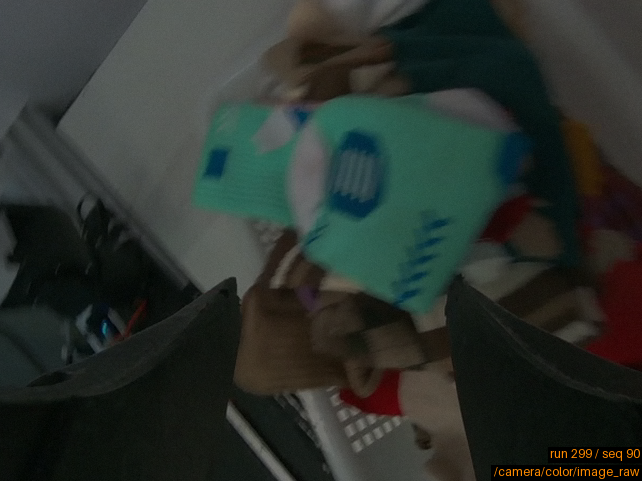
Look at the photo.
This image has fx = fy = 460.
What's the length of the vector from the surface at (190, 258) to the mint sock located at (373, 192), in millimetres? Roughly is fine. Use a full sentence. The actual distance between the surface at (190, 258) and the mint sock located at (373, 192) is close to 299 millimetres.
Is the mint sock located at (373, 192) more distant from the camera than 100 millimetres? Yes
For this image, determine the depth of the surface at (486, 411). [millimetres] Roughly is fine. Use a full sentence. The camera sees the surface at (486, 411) at a depth of 105 millimetres.
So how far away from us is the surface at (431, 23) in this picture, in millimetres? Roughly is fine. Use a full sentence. In this image, the depth of the surface at (431, 23) is roughly 316 millimetres.
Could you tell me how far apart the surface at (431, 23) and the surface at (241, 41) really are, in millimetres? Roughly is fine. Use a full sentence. Measured point to point, the surface at (431, 23) and the surface at (241, 41) are 253 millimetres apart.
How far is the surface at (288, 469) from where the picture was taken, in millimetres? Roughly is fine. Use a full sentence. The camera sees the surface at (288, 469) at a depth of 393 millimetres.
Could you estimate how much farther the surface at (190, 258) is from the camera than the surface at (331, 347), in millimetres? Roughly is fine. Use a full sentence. The difference in camera distance, the surface at (190, 258) minus the surface at (331, 347), is 250 millimetres.
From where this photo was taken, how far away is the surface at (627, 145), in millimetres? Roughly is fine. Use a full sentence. Seen from the camera, the surface at (627, 145) lies at a depth of 258 millimetres.
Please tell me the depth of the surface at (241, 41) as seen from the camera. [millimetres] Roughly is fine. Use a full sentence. Relative to the camera, the surface at (241, 41) sits at a depth of 499 millimetres.
